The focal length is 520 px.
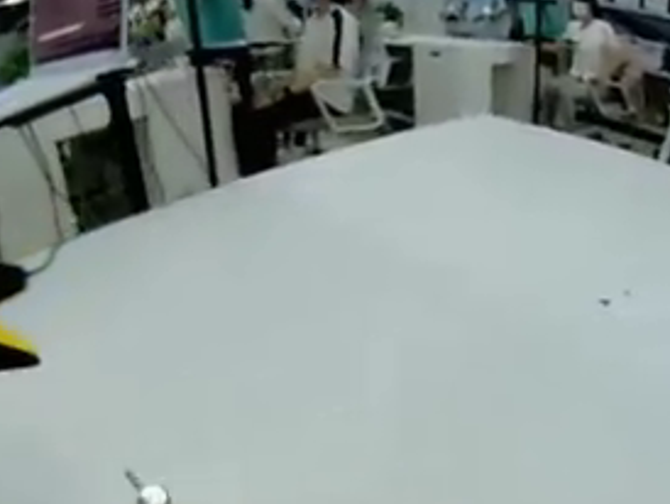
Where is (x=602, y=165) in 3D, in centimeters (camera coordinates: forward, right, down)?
(78.6, 45.6, -15.4)

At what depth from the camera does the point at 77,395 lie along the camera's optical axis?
1.007 ft

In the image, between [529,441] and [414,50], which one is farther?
[414,50]

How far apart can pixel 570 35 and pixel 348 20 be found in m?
2.563

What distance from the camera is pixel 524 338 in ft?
1.194

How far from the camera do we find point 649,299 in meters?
0.411

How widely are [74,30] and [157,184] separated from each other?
4.925 feet

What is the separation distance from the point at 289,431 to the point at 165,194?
6.599 feet

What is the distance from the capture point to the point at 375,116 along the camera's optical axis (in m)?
2.466

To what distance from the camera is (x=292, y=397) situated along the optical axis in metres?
0.311

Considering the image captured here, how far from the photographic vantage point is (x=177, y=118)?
203.6 centimetres

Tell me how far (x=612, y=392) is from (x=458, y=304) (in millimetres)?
144

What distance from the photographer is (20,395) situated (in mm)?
304

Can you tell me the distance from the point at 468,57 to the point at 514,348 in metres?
3.468

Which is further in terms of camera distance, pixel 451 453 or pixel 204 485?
pixel 451 453

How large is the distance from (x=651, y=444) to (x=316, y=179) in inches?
20.50

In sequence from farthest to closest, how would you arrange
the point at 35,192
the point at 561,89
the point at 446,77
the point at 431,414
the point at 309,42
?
the point at 561,89 → the point at 446,77 → the point at 309,42 → the point at 35,192 → the point at 431,414

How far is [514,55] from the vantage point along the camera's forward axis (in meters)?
3.667

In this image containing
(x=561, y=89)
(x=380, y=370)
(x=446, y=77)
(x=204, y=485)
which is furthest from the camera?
(x=561, y=89)

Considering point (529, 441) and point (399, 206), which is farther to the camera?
point (399, 206)

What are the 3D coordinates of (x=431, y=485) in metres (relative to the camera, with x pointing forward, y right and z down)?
(0.248, 0.054, 0.118)

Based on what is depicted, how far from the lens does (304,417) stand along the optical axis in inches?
11.64

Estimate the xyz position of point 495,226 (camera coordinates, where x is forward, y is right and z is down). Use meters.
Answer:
(0.544, 0.174, -0.030)
